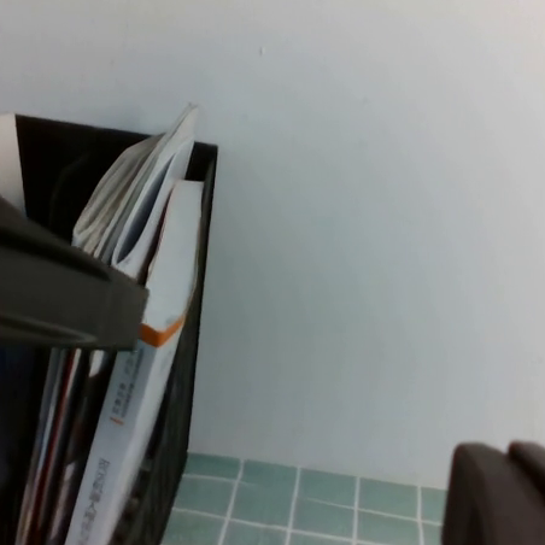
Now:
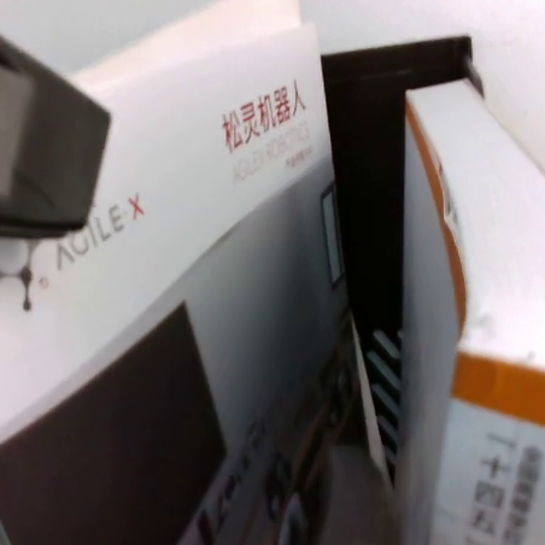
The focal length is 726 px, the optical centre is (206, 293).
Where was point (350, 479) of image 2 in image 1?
on the gripper
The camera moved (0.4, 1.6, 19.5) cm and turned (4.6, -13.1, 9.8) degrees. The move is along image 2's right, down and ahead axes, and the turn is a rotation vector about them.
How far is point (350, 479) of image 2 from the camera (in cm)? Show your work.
In image 1: it moves with the camera, so can't triangulate
Depth ≈ 9.9 cm
